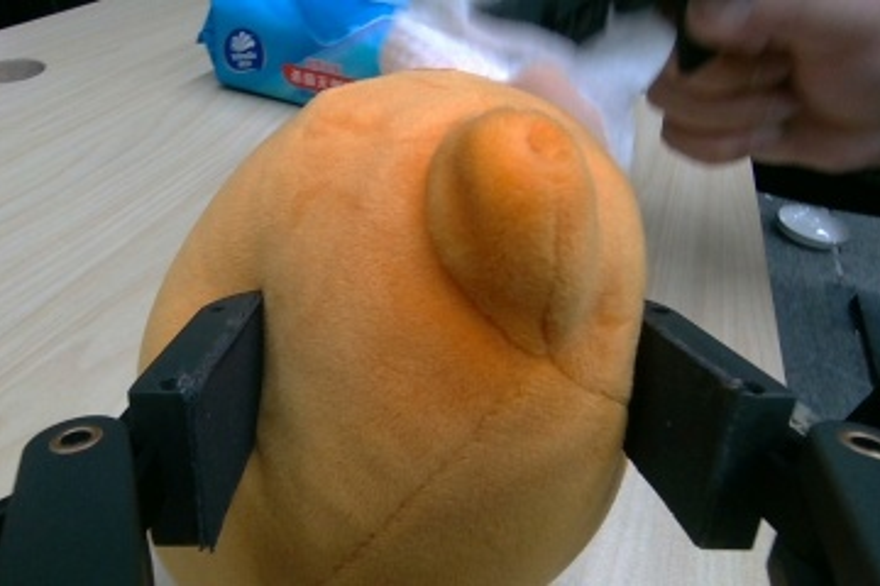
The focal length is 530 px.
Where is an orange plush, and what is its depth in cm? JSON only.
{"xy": [424, 220], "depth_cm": 7.9}
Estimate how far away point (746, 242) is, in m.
0.279
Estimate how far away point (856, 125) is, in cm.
19.3
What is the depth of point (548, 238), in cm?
6.9
